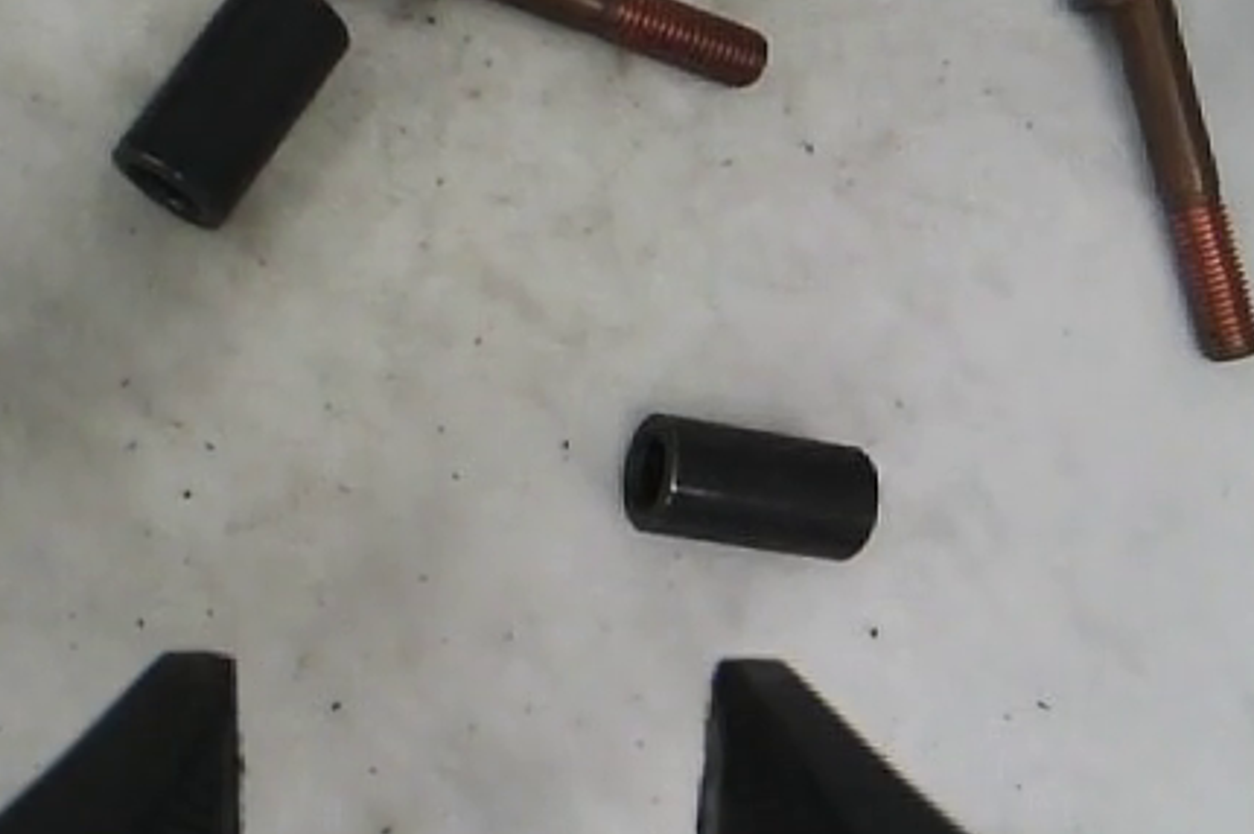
Width-wise, the black sleeve comes in at 0.017m.
The black sleeve lies at roughly 0.205m from the camera.
Along its longest axis, the black sleeve measures 0.037m.
